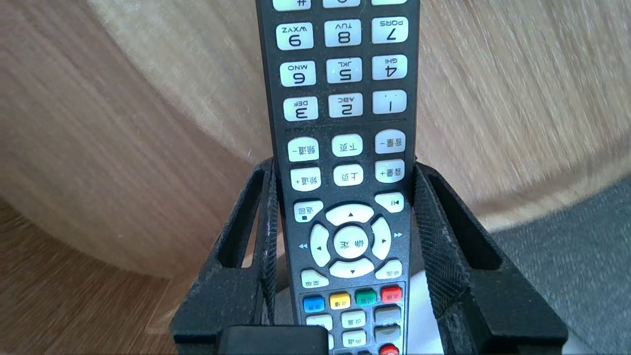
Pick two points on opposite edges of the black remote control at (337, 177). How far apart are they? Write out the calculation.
Actual span: about 4.6 cm
Edges: (279, 177), (412, 177)
Span in the image = 412 - 279 = 133 px
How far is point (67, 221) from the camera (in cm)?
26.7
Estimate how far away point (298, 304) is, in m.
0.120
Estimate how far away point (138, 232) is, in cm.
27.7
